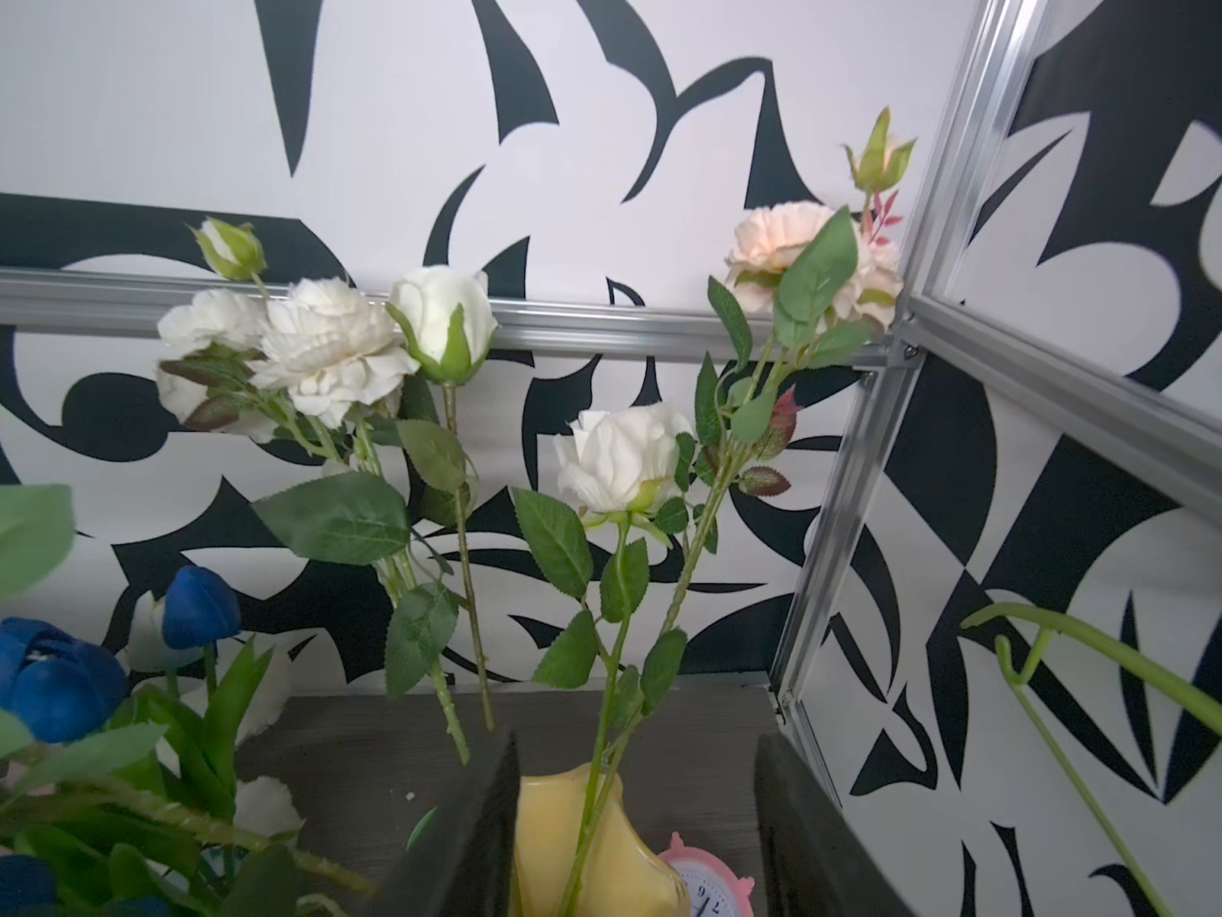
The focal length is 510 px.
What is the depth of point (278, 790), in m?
0.414
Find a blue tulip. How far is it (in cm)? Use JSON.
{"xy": [199, 622], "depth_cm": 28.7}
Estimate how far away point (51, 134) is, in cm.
33.0
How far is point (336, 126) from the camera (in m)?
0.346
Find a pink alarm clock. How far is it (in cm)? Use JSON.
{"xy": [693, 857], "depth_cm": 44.5}
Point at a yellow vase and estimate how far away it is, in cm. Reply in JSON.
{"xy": [632, 886], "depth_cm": 27.8}
